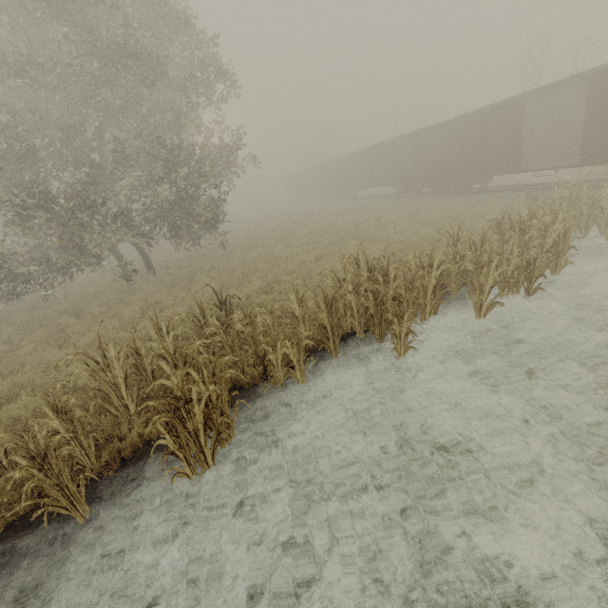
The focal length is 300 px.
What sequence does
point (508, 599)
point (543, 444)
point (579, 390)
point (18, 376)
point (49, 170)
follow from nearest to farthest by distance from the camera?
point (508, 599)
point (543, 444)
point (579, 390)
point (18, 376)
point (49, 170)

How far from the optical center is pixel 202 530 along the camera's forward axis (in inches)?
155

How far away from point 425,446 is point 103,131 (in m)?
15.7

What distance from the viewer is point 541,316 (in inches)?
275

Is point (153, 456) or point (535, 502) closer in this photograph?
point (535, 502)

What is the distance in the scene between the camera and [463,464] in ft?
13.8

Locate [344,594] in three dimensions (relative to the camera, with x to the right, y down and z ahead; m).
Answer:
(0.42, 3.02, 3.16)

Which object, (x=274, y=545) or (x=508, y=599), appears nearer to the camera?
(x=508, y=599)

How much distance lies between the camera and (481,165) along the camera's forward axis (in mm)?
18438

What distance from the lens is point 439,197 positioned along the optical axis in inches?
865

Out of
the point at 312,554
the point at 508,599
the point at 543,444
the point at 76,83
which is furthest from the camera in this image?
the point at 76,83

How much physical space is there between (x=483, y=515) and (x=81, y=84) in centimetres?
1834

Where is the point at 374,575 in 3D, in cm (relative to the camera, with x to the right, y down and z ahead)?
(76, 292, 327)

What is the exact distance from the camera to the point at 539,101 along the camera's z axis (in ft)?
57.4

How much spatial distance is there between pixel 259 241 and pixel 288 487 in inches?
704

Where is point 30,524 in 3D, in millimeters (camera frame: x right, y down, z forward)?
(-3875, 3133, 4312)

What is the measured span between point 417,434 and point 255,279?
8.49m

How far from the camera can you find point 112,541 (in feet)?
13.1

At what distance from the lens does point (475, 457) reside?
4.28 m

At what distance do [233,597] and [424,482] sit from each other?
2.63 m

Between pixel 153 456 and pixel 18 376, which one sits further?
pixel 18 376

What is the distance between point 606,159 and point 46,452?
20076 millimetres
